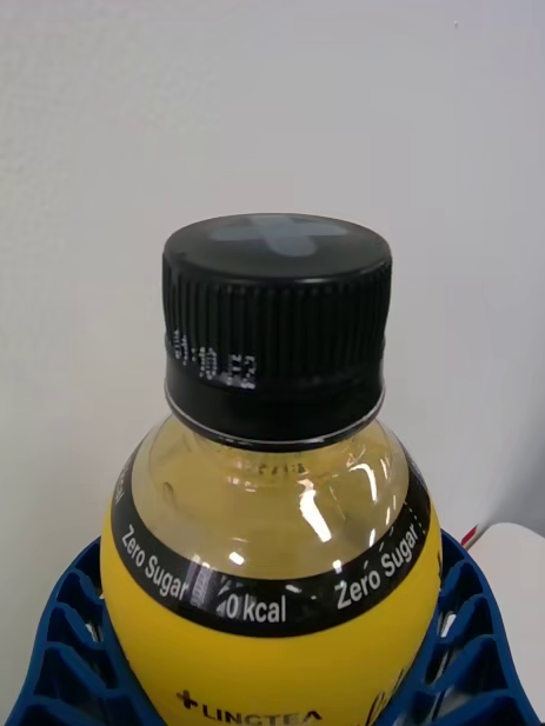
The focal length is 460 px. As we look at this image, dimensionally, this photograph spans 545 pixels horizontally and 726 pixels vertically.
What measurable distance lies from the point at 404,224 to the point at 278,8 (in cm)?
14.5

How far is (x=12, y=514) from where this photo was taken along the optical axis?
7.32 inches

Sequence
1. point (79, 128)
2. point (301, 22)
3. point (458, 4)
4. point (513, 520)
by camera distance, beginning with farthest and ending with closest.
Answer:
point (513, 520), point (458, 4), point (301, 22), point (79, 128)

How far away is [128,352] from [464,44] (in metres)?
0.268

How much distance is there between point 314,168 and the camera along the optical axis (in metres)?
0.236

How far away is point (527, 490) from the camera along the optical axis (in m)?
0.690

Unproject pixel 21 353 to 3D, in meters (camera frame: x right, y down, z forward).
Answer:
(-0.094, -0.004, 0.172)

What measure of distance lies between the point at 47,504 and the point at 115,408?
4.8cm

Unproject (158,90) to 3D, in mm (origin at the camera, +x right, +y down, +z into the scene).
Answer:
(-44, -104, 175)

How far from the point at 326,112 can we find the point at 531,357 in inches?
15.31

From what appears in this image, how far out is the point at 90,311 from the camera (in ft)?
0.603

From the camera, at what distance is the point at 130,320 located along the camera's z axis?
0.195 meters

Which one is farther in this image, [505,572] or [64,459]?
[505,572]

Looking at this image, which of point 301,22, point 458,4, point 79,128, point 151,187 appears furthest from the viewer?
point 458,4

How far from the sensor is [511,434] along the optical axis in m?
0.555

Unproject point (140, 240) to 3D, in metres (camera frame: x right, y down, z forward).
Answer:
(-0.054, -0.050, 0.189)

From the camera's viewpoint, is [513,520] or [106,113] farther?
[513,520]

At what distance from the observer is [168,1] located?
0.551ft

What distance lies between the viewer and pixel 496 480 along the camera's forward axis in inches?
23.11

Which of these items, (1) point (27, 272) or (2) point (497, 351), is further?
(2) point (497, 351)

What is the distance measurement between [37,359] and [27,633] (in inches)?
5.12

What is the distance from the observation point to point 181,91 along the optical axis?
7.12 inches

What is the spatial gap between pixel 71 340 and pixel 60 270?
28mm
